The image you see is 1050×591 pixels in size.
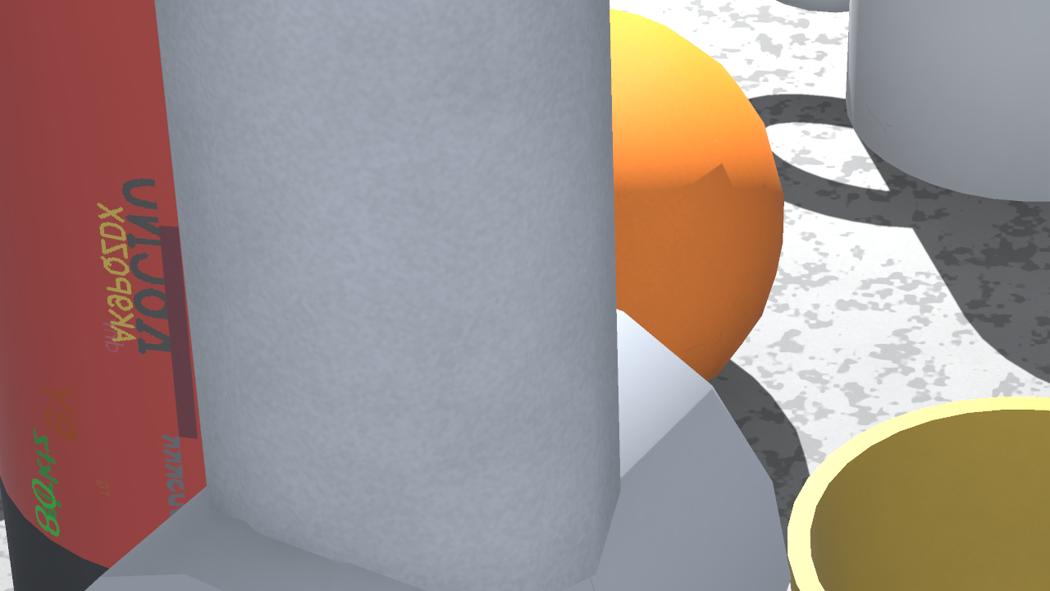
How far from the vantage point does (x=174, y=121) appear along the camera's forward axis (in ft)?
1.122

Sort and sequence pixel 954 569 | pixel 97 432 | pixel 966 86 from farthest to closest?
pixel 966 86
pixel 97 432
pixel 954 569

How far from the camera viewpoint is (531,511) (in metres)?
0.358

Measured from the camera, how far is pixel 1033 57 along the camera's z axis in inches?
27.09

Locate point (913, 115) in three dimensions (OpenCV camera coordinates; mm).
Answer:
(81, -37, 708)

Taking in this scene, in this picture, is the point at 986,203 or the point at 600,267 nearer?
the point at 600,267

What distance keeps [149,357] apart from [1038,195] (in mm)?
249

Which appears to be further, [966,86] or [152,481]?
[966,86]

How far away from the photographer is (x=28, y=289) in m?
0.527

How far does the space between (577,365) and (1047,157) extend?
36.3 cm

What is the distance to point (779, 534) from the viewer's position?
0.397m

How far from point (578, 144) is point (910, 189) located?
0.379 m

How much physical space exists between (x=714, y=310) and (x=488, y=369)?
0.268 meters

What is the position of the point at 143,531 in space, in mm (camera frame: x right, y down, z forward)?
(-61, 38, 543)

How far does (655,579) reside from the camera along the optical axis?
0.378 meters

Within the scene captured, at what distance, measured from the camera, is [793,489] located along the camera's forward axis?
0.629 metres

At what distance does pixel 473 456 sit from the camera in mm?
351

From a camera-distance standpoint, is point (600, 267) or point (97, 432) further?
point (97, 432)

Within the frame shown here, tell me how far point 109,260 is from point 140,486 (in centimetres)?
4.3

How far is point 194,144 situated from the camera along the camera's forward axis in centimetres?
34.0

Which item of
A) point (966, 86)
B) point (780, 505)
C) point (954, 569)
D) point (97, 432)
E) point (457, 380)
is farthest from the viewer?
point (966, 86)

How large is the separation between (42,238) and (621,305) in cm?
12.3

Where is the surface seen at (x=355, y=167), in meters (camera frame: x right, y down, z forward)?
(-0.016, -0.012, 0.330)
